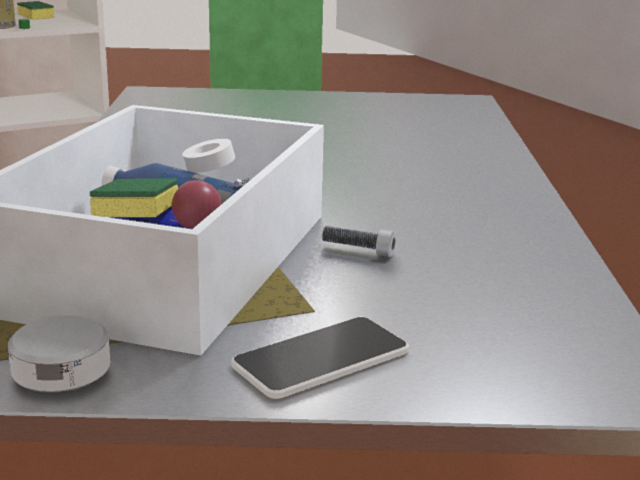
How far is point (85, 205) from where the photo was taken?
1126 mm

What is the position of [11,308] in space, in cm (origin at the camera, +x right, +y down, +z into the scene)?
(-29.9, 6.6, 91.2)

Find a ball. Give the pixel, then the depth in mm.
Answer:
(194, 203), 947 mm

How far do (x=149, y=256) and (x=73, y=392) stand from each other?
0.443ft

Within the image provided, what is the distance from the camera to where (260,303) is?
968 mm

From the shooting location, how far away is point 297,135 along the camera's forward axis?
3.813ft

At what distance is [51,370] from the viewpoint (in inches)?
30.99

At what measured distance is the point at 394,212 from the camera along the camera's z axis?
1.226 m

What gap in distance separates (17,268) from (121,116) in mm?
344

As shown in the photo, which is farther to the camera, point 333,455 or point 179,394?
point 333,455

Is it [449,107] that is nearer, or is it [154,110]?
[154,110]

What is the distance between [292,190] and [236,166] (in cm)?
15.8

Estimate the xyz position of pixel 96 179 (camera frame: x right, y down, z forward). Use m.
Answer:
(-0.271, -0.073, 1.143)

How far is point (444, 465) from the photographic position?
1771mm

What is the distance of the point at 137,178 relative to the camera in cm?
107.2

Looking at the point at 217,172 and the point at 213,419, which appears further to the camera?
the point at 217,172

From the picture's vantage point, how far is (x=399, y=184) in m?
1.330

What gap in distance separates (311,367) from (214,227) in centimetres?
15.4
